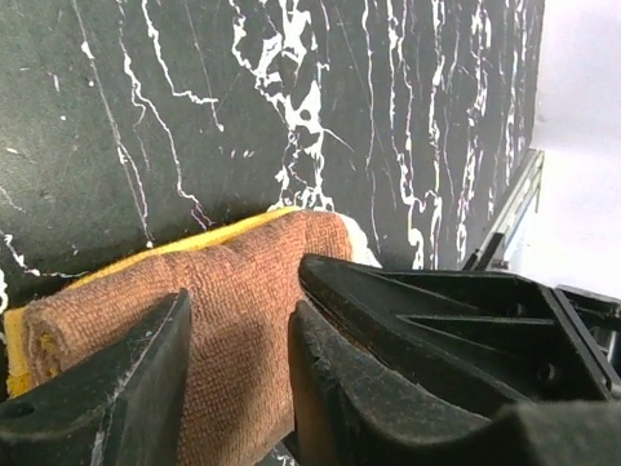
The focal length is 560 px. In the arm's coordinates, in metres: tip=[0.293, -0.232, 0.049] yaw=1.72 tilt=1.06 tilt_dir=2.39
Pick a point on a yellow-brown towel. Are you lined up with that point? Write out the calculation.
Yellow-brown towel: pixel (238, 275)
Spot straight below the gripper: (220, 305)
Error right in the picture: about 0.010 m
Error up in the picture: about 0.005 m
Picture right, in the arm's axes = (cos(yaw), sin(yaw)) = (cos(1.72), sin(1.72)) = (-0.149, 0.989)
Picture up, in the arm's axes = (-sin(yaw), cos(yaw)) = (-0.989, -0.149)
Move = error right * picture right + error up * picture up = 0.010 * (-0.149, 0.989) + 0.005 * (-0.989, -0.149) = (-0.006, 0.009) m
Goal = tip + move = (0.293, -0.232) + (-0.006, 0.009) = (0.287, -0.223) m
Length of the move = sqrt((-0.006)^2 + 0.009^2) = 0.011 m
Lined up (within 0.02 m)? 0.011 < 0.02, so yes
